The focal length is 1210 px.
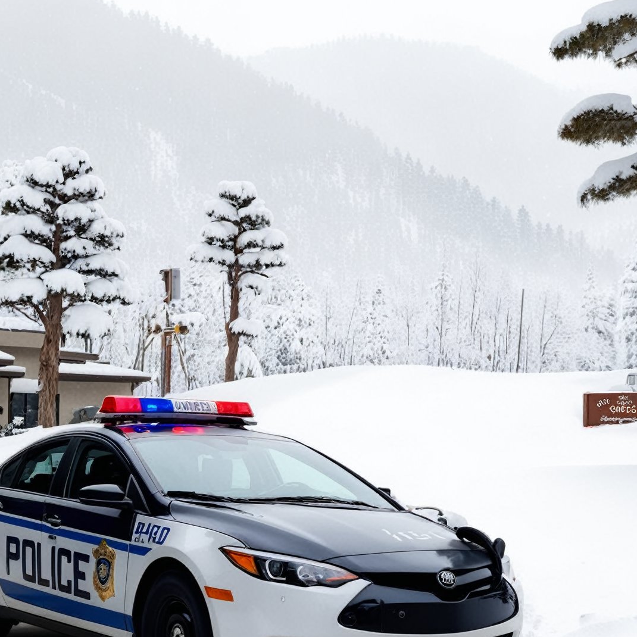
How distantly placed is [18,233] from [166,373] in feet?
19.8

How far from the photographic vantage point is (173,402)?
8526 mm

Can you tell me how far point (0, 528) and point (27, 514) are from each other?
0.42 meters

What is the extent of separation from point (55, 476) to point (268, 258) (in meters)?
38.4

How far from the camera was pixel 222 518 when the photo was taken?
685 centimetres

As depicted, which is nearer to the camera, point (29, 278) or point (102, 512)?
point (102, 512)

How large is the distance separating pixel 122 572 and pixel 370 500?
1.80 metres

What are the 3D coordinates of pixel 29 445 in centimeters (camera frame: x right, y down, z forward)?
(-210, 92, 871)

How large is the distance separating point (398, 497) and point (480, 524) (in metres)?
2.95

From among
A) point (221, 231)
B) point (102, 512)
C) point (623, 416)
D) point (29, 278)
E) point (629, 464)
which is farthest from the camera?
point (221, 231)

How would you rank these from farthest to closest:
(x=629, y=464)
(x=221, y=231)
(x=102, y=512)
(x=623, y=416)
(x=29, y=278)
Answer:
(x=221, y=231) > (x=29, y=278) > (x=623, y=416) > (x=629, y=464) > (x=102, y=512)

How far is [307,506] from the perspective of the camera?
7.38 m

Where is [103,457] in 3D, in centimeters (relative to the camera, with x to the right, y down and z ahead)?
(-143, 93, 798)

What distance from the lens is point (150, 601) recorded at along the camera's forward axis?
273 inches

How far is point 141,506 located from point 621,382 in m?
30.8

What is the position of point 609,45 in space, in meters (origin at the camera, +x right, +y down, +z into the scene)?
(4.17, -3.92, 17.53)

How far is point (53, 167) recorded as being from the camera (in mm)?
35257

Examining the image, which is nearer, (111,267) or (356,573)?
(356,573)

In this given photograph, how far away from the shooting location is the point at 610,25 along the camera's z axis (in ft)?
55.7

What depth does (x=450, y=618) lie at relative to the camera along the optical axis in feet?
21.5

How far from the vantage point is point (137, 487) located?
7.40 m

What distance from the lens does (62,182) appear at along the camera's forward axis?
1404 inches
